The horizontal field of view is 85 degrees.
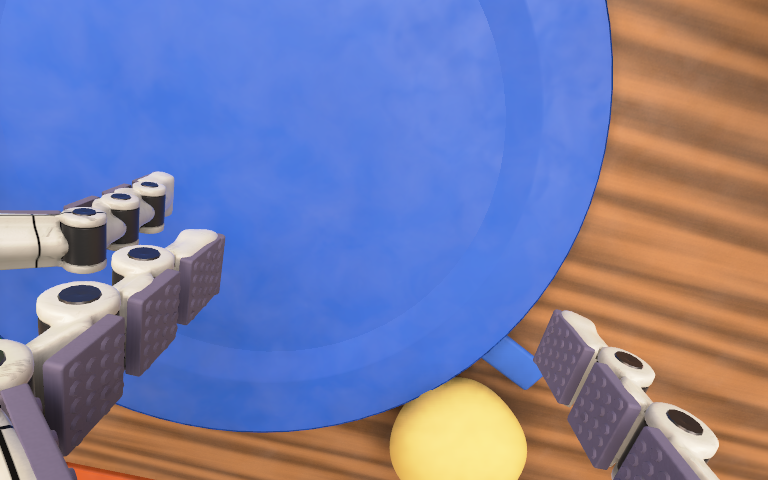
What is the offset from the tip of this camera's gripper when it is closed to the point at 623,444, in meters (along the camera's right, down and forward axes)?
(0.062, 0.033, -0.038)

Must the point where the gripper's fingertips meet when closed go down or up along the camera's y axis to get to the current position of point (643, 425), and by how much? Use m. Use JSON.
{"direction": "down", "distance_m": 0.025}

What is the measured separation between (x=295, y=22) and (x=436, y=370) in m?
0.320

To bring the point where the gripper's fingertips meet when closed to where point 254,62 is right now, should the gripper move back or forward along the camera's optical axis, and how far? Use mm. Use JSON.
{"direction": "forward", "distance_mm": 155}

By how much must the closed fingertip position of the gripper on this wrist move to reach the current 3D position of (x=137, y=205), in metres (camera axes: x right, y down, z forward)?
(-0.112, -0.037, 0.040)

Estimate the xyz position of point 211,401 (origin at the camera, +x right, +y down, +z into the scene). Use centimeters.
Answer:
(-15.9, 14.9, 38.3)

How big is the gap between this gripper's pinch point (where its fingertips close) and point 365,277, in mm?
224

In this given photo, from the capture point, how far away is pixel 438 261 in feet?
1.229

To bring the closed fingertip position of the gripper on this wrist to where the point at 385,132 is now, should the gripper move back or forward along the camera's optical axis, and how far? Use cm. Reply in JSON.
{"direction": "forward", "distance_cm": 18.3}

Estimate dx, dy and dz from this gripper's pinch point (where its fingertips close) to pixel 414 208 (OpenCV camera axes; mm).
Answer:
(25, -48, 207)

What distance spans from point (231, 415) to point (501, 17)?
0.410 metres

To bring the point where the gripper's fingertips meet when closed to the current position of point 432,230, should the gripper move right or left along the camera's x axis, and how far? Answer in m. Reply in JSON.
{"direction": "right", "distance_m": 0.041}

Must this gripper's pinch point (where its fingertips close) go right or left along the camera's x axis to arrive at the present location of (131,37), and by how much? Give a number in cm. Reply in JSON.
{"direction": "left", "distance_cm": 17.6}

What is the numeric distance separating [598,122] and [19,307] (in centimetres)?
48.7

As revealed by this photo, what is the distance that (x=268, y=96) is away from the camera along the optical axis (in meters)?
0.312

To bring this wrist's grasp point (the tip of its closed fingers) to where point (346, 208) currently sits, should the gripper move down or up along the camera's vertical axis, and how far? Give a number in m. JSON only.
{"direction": "up", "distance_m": 0.047}

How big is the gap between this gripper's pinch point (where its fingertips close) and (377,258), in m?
0.219

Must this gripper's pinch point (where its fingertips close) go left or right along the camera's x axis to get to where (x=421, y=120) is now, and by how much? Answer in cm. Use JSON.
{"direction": "right", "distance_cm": 2.9}

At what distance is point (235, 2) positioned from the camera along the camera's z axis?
290 mm

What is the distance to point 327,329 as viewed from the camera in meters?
0.385
